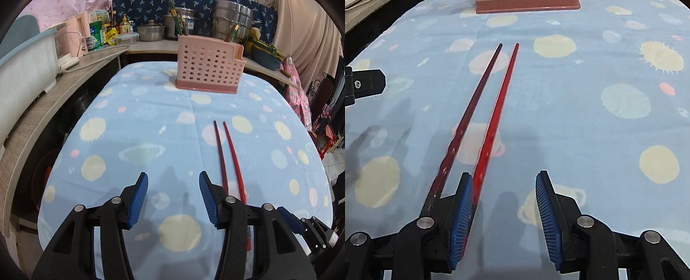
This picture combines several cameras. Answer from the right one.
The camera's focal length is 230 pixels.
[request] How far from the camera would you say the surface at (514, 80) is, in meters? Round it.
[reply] roughly 0.23 m
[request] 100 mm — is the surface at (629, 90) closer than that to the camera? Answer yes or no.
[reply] no
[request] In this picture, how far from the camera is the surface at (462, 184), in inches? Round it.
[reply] roughly 4 in
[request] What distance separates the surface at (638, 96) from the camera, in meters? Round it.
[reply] roughly 0.19 m
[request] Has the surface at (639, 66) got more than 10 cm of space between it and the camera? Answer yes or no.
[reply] yes
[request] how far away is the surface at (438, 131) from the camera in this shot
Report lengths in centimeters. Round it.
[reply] roughly 20 cm
